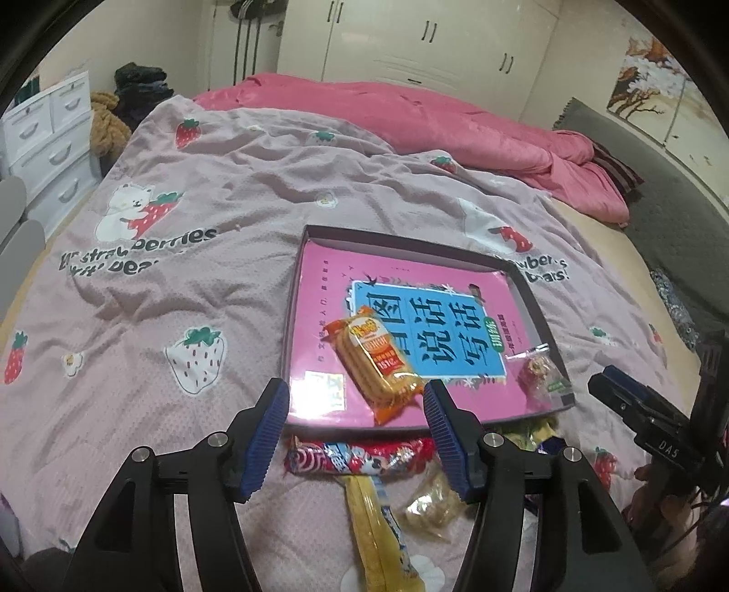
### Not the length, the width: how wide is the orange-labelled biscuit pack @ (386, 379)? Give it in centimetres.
Approximately 4.6 cm

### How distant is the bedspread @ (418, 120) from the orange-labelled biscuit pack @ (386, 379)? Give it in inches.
Approximately 27.3 in

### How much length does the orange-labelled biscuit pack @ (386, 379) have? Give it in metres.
Approximately 0.090 m

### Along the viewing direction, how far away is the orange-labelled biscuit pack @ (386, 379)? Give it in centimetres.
Approximately 21.8 cm

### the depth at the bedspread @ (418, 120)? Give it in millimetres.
Approximately 606 mm

